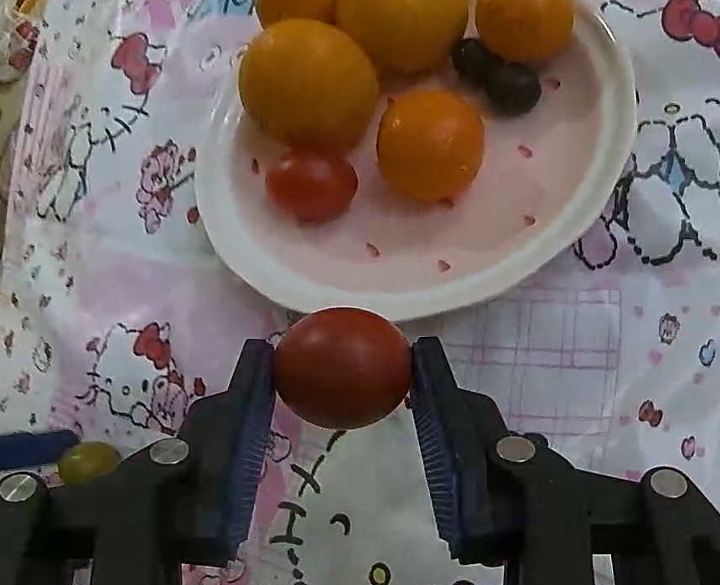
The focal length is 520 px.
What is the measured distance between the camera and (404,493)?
18.0cm

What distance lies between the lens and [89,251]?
258mm

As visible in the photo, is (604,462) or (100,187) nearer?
(604,462)

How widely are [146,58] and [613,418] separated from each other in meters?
0.32

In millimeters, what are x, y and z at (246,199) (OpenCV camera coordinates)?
(-52, -42, 230)

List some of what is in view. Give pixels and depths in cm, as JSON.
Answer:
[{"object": "white plate", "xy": [582, 217], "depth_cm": 16.0}, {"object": "small red tomato", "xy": [313, 187], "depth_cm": 20.9}]

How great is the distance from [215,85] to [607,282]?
22.3 cm

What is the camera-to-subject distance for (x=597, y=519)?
2.80 inches

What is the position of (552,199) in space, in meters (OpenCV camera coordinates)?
(0.072, -0.033, 0.181)

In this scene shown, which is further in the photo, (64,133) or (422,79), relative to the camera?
(64,133)

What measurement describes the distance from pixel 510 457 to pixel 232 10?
0.973 feet

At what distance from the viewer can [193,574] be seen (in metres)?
0.19

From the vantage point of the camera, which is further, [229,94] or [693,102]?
[229,94]

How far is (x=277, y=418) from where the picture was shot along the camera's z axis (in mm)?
210

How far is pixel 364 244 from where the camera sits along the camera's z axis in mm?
215

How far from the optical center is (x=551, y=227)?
169mm

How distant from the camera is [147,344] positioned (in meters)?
0.24

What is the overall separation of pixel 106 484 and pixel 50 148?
1.054 feet
